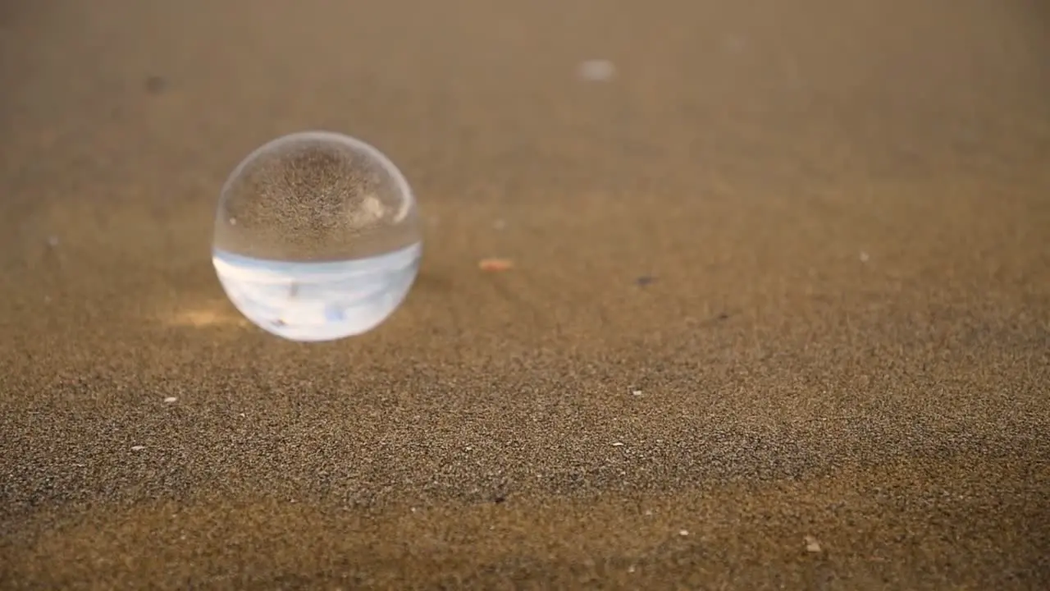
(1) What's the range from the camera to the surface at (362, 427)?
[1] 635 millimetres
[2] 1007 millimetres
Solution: 1
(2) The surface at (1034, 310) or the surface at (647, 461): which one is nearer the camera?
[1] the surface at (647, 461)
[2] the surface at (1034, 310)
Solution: 1
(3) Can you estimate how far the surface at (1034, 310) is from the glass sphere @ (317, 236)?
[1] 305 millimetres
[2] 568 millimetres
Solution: 1
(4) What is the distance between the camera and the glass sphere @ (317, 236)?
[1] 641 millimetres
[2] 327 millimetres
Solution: 1
